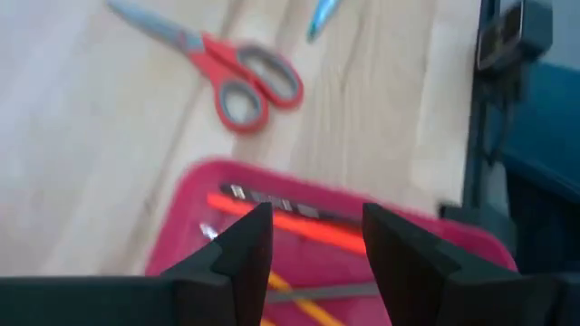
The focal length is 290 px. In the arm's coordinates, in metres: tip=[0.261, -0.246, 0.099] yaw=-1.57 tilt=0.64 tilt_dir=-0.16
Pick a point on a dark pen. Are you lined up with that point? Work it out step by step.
Dark pen: at (281, 204)
Where the gripper would land if lowered straight down: (292, 231)
Gap right in the image ≈ -0.007 m
Gap up in the image ≈ 0.020 m
Image right, in the arm's axes = (cos(yaw), sin(yaw)) = (cos(-1.57), sin(-1.57)) = (0.001, -1.000)
Image up, in the arm's axes = (-sin(yaw), cos(yaw)) = (1.000, 0.001)
Move = gap right * image right + gap up * image up = -0.007 * (0.001, -1.000) + 0.020 * (1.000, 0.001) = (0.020, 0.007) m
New position = tip + move = (0.261, -0.246) + (0.020, 0.007) = (0.281, -0.239) m
Length of the move = sqrt(0.020^2 + 0.007^2) = 0.021 m
Lined up (within 0.02 m)? 0.021 >= 0.02, so no
